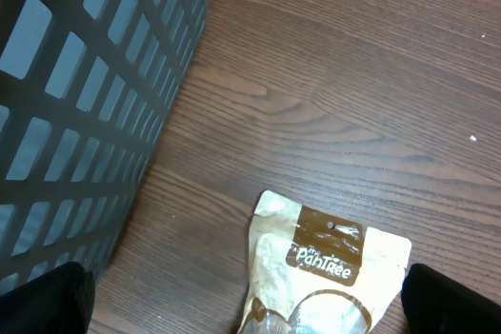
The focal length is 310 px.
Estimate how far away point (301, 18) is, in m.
0.34
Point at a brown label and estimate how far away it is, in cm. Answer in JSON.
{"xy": [326, 251], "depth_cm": 30.2}
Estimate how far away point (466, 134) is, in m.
0.32
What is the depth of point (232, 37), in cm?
33.9
